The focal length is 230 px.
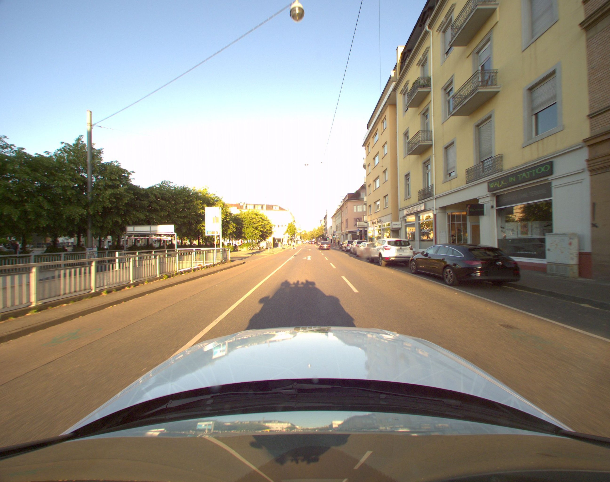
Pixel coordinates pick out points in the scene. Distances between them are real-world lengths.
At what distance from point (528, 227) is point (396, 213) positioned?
14.9 m

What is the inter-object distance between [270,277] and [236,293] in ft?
9.92

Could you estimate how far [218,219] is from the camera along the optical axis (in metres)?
14.7

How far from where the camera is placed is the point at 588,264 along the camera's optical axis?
7488mm

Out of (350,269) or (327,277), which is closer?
(327,277)

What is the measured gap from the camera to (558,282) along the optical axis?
7073 mm

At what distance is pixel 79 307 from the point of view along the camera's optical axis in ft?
17.9

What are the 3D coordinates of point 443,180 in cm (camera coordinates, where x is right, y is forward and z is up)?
(917, 1553, 396)

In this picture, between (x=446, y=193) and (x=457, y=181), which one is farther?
(x=446, y=193)

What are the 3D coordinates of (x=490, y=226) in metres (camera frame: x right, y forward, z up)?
(9.26, 11.67, 0.67)

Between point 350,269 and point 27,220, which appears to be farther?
point 27,220

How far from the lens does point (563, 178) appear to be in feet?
27.0

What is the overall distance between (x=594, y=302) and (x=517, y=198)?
6665 mm

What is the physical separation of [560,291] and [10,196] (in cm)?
2370

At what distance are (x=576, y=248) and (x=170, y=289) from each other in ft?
45.8

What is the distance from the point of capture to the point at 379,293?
21.2 feet

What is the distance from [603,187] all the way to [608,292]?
3.62 m

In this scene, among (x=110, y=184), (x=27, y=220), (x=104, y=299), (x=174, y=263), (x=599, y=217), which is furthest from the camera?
(x=110, y=184)

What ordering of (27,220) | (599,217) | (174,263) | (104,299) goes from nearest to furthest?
(104,299)
(599,217)
(174,263)
(27,220)

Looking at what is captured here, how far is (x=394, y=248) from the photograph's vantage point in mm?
12895

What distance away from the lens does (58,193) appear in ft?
46.5

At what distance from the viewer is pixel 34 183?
13440 mm

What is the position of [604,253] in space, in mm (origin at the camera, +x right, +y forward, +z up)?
(9140, 7066, -420)
